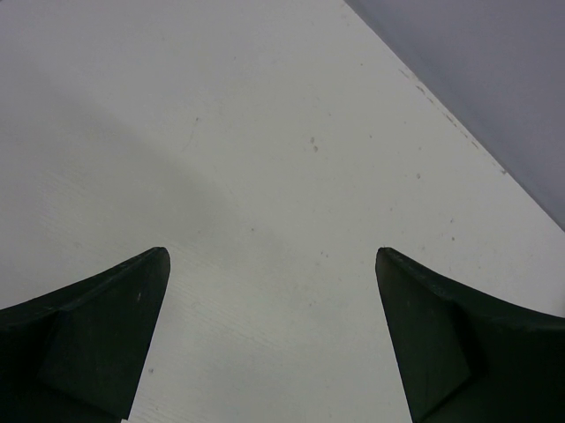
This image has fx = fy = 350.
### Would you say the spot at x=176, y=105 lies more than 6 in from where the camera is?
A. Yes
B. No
A

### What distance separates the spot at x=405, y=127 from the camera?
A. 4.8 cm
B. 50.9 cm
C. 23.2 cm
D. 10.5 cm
B

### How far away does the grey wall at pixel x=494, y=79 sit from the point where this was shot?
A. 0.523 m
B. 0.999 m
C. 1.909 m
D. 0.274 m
A

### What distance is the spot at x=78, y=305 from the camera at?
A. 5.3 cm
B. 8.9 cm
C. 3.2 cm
B

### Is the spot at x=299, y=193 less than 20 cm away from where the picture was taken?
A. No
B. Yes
A

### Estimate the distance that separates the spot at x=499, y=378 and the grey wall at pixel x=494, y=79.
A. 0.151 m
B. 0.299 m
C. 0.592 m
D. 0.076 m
C

